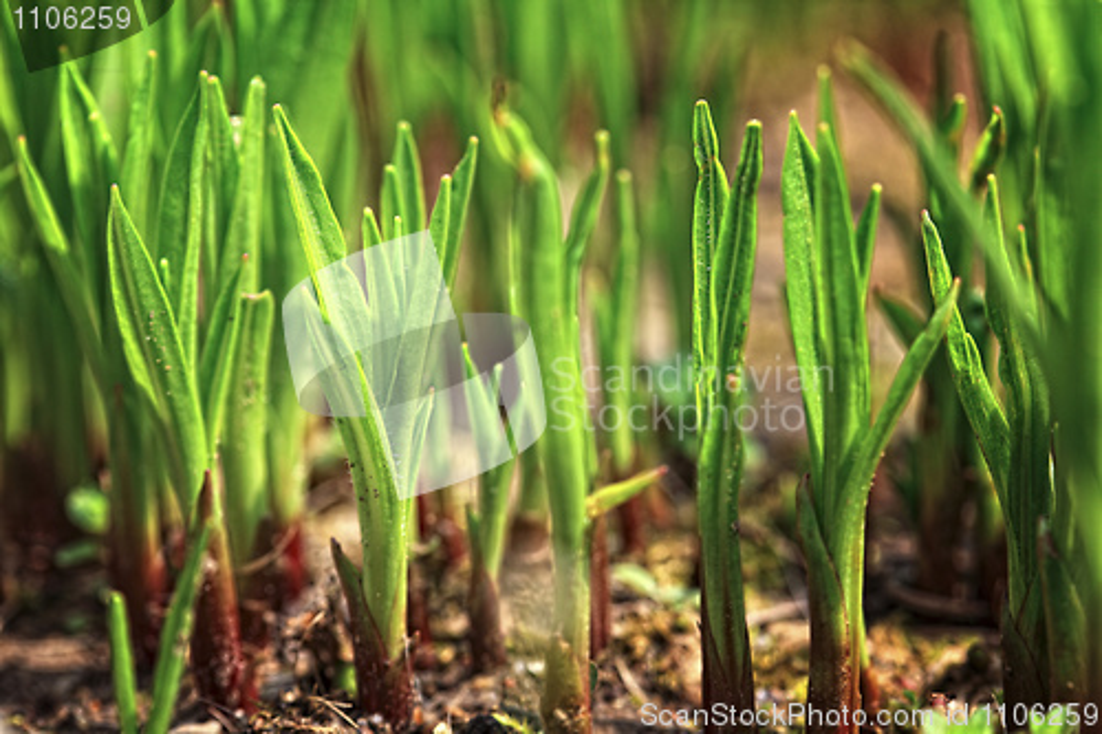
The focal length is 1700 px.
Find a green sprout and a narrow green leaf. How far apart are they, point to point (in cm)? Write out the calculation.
Green sprout: at (838, 397), depth ≈ 32.5 cm
Narrow green leaf: at (840, 318), depth ≈ 32.5 cm
Offset in the image plane ≈ 1.5 cm
Depth offset = 32.5 - 32.5 = 0.0 cm
Distance = sqrt(offset in the image plane^2 + depth offset^2) = sqrt(1.5^2 + 0.0^2) = 1.5 cm
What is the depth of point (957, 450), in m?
0.41
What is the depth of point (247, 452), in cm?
39.0
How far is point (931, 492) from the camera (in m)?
0.42
